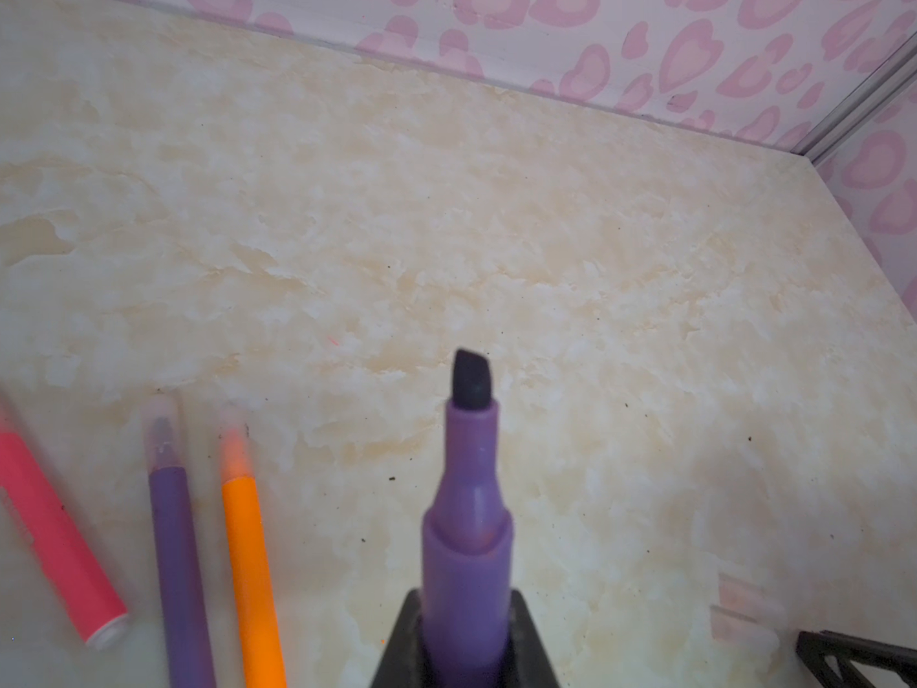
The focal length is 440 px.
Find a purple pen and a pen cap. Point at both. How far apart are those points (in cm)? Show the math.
Purple pen: pixel (190, 662), depth ≈ 17.5 cm
Pen cap: pixel (160, 414), depth ≈ 21.8 cm
Gap in the image plane ≈ 9.8 cm
Depth gap = 21.8 − 17.5 = 4.3 cm
Distance = √(gap in the image plane² + depth gap²) = √(9.8² + 4.3²) = 10.7 cm
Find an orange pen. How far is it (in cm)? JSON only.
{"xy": [246, 540], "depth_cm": 20.0}
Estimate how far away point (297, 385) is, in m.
0.252
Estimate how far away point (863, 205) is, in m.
0.616
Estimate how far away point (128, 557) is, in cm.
19.3
